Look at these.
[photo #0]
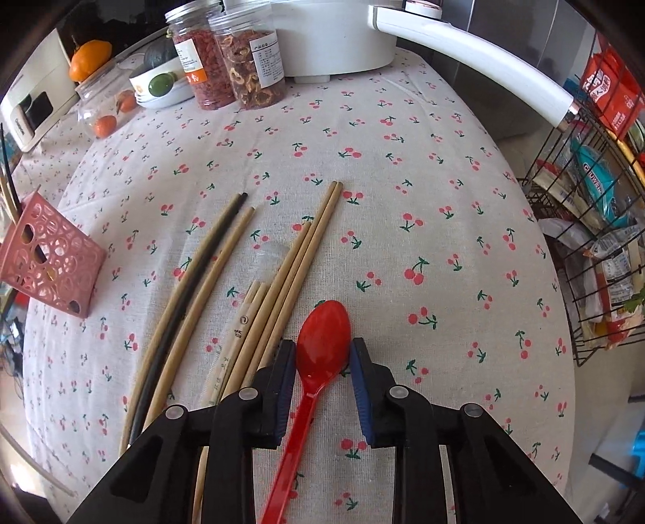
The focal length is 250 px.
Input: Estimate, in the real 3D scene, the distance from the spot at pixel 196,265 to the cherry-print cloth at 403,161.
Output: 16.8 cm
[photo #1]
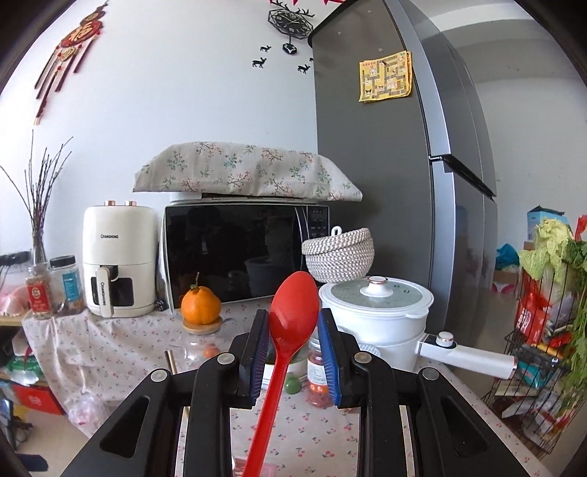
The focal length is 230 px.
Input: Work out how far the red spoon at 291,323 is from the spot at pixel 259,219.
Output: 45.7 cm
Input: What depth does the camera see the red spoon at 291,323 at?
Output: 11.7 cm
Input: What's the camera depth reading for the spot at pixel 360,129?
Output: 70.5 cm
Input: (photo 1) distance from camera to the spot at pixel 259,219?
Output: 54.7 cm
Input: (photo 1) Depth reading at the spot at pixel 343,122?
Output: 77.4 cm
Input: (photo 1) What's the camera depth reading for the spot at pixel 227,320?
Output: 46.5 cm
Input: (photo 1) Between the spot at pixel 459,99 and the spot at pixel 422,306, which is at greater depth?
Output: the spot at pixel 459,99
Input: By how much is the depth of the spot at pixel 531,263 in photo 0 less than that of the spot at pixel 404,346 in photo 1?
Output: 20.4 cm
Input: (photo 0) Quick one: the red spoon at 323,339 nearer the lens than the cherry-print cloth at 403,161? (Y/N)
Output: Y
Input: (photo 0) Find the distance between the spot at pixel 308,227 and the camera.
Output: 15.2 cm
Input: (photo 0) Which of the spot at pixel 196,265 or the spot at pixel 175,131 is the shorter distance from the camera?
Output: the spot at pixel 196,265
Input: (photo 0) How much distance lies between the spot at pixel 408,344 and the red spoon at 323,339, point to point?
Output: 4.6 cm
